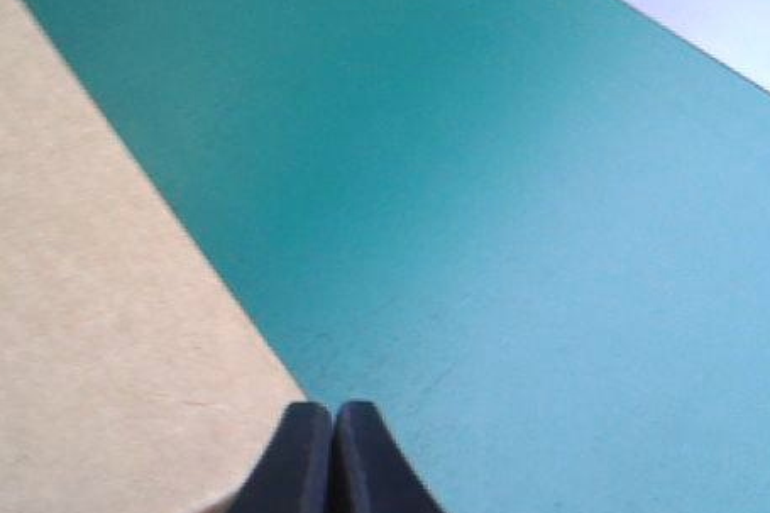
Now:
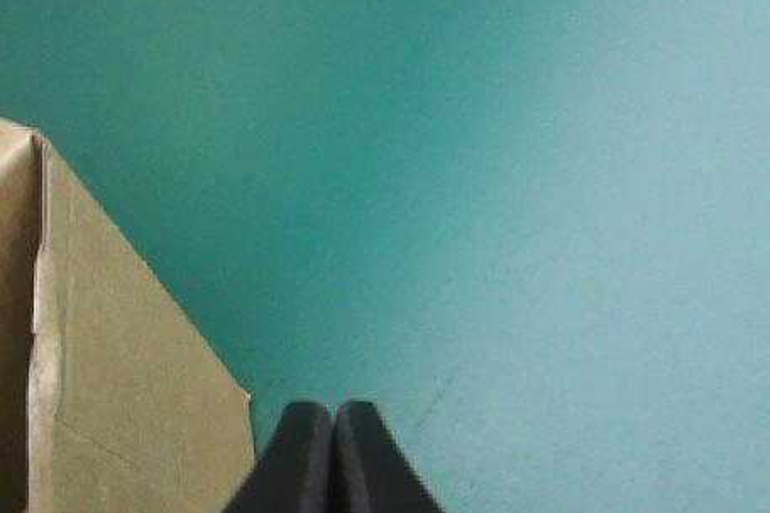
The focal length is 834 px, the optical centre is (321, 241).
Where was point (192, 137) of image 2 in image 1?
[300, 140]
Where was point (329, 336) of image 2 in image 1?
[385, 307]
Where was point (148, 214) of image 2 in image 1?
[257, 185]
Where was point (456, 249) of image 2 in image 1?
[489, 271]
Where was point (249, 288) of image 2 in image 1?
[329, 259]
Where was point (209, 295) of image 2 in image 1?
[296, 256]
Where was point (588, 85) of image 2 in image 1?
[599, 185]
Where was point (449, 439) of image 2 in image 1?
[464, 400]
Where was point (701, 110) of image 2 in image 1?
[673, 223]
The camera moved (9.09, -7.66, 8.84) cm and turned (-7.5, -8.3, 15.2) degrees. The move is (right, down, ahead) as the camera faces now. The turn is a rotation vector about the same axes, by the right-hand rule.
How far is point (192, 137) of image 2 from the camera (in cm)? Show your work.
Match in image 1: (300, 140)
Lens distortion: small
Corrected for the turn = (300, 140) rotated by (7.5, 8.3, -15.2) degrees = (380, 20)
Shift in x = 380 - 192 = 188 px
Pixels from centre = 380 - 321 = 59 px
Depth = (focal length * move right - pixels from centre * move ahead) / shift = (834 * 9.09 - 59 * 8.84) / 188 = (7581.06 - 521.56) / 188 = 7059.5 / 188 = 37.6 cm
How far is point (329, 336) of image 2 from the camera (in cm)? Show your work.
Match in image 1: (385, 307)
Lens distortion: small
Corrected for the turn = (385, 307) rotated by (7.5, 8.3, -15.2) degrees = (508, 163)
Shift in x = 508 - 329 = 179 px
Pixels from centre = 508 - 321 = 187 px
Depth = (focal length * move right - pixels from centre * move ahead) / shift = (834 * 9.09 - 187 * 8.84) / 179 = (7581.06 - 1653.08) / 179 = 5927.98 / 179 = 33.1 cm
